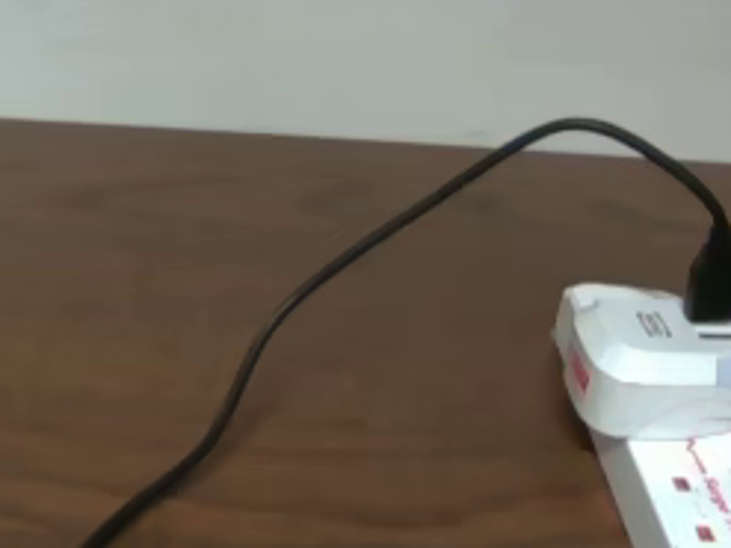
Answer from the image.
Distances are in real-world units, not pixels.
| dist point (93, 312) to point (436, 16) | 29 centimetres |
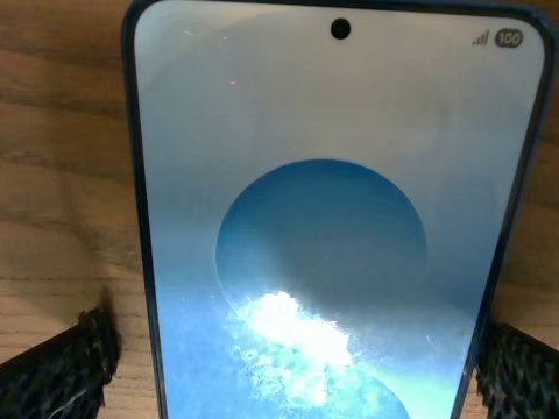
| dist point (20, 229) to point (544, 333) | 13 centimetres |
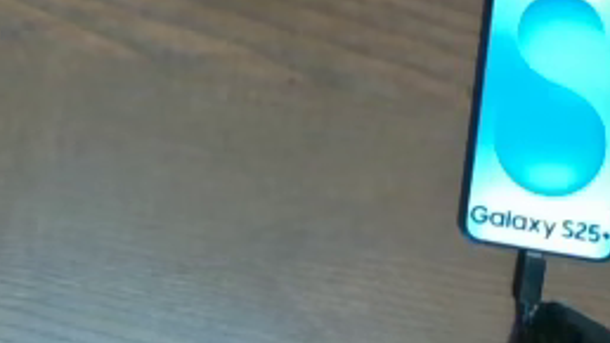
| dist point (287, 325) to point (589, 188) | 16 centimetres |
